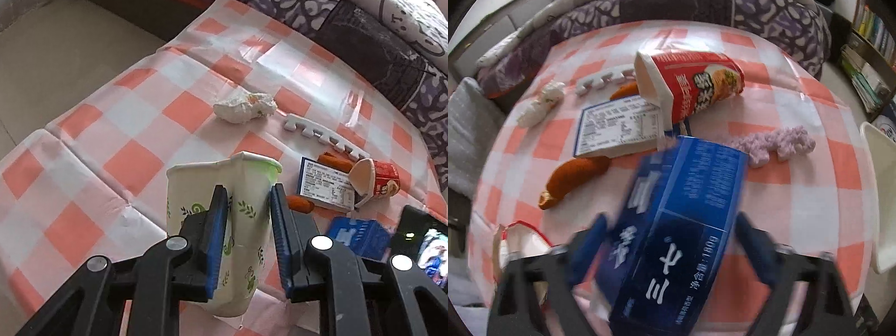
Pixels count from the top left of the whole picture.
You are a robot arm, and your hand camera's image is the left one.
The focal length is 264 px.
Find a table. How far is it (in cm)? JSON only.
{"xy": [74, 189], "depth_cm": 25.0}
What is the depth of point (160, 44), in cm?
85.9
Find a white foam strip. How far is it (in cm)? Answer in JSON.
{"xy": [322, 136], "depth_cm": 38.7}
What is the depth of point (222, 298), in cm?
10.1
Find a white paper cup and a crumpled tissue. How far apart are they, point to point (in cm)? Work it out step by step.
White paper cup: pixel (246, 241), depth ≈ 10.7 cm
Crumpled tissue: pixel (243, 106), depth ≈ 36.0 cm
Gap across the image ≈ 8.0 cm
Depth gap = 36.0 - 10.7 = 25.3 cm
Straight-line distance = √(gap across the image² + depth gap²) = √(8.0² + 25.3²) = 26.5 cm
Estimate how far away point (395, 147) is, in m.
0.44
